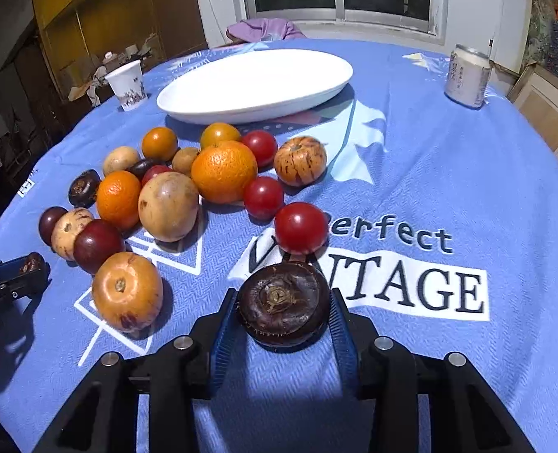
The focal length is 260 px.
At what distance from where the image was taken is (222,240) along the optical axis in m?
0.16

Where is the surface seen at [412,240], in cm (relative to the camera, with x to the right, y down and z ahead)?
(8.4, 0.9, 14.5)

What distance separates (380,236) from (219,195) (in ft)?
0.35

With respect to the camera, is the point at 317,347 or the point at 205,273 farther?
the point at 205,273

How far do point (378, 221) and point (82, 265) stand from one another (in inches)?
7.86

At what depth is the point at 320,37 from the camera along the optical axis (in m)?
1.14

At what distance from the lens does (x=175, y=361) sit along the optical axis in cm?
6.6

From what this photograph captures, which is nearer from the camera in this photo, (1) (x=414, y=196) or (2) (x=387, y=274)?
(2) (x=387, y=274)

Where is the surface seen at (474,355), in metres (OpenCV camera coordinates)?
(0.105, 0.069, 0.093)

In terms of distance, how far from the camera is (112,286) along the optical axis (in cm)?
11.1

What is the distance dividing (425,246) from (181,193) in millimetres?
155

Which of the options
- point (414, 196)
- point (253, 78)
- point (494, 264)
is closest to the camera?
point (494, 264)

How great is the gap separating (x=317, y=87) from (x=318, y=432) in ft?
1.14

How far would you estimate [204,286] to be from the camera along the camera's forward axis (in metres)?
0.14

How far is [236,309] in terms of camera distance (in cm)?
11.3

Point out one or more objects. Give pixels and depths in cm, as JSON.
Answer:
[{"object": "dark brown fruit", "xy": [283, 302], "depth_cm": 10.7}, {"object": "purple cloth", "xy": [266, 30], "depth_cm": 93.2}, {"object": "tin can", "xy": [467, 74], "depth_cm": 23.4}]

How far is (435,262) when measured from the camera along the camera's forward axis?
0.14 m

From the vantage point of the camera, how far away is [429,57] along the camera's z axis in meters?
0.43
